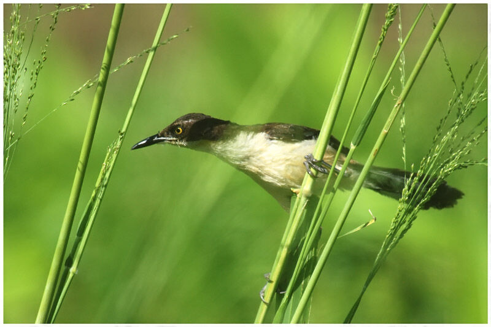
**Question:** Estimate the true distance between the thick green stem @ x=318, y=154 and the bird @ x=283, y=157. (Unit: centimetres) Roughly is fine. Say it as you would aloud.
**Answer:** Ten centimetres.

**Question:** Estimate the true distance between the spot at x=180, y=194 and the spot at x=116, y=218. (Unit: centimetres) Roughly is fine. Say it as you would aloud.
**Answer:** Seven centimetres.

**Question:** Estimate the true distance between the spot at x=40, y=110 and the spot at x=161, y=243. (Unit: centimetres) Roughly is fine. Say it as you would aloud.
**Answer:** Seventeen centimetres.

